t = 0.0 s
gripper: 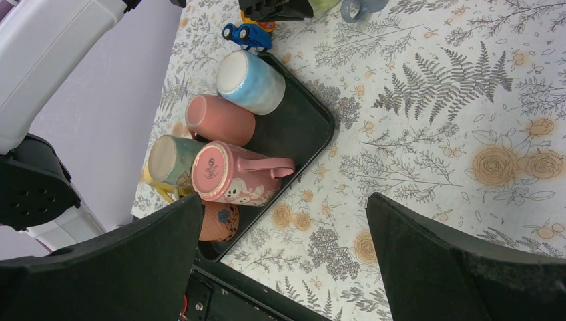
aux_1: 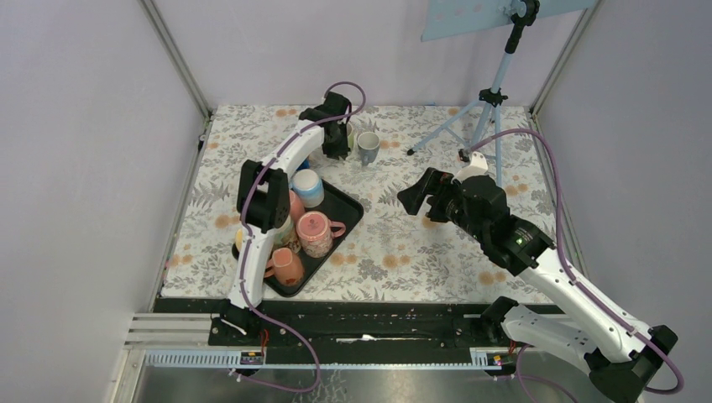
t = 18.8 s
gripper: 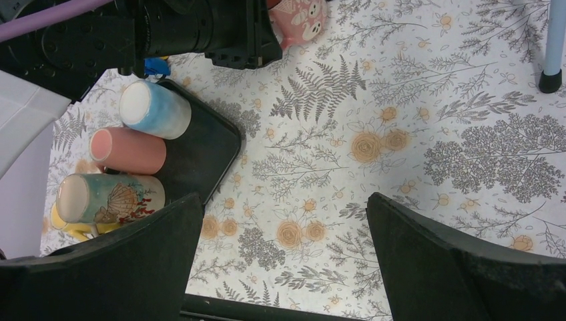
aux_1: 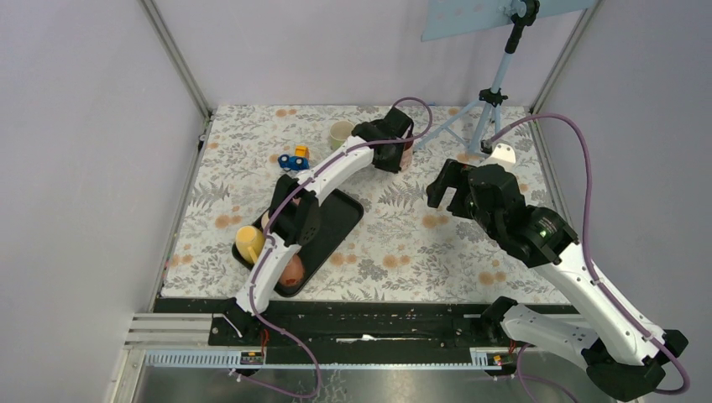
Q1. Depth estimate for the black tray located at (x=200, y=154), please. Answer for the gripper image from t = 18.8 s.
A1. 51.7 centimetres

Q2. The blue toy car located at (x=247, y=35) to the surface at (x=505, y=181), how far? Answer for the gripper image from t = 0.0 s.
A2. 43.6 centimetres

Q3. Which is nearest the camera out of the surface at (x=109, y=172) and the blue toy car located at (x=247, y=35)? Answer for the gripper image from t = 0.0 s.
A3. the blue toy car located at (x=247, y=35)

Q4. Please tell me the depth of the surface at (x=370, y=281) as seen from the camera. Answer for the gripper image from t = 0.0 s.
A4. 36.7 centimetres

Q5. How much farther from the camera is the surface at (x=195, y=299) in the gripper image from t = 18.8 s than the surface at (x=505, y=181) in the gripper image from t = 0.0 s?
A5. 18.5 centimetres

